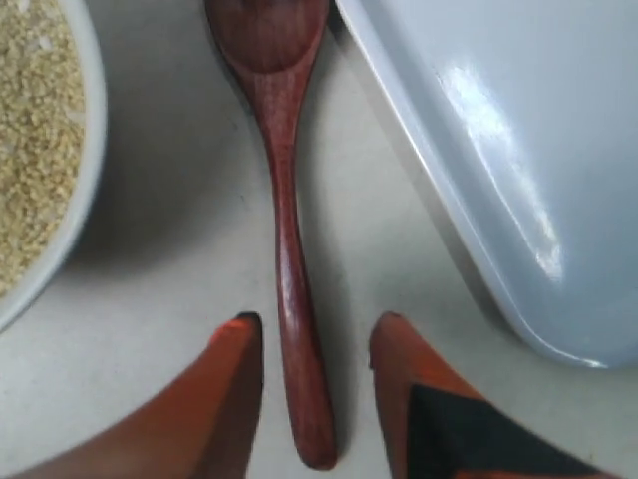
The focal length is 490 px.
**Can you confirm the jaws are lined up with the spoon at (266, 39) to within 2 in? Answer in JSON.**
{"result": false}

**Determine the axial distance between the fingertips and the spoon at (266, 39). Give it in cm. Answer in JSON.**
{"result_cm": 6.3}

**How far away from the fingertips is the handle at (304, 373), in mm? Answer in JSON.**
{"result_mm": 38}

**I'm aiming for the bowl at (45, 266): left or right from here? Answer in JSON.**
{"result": "left"}

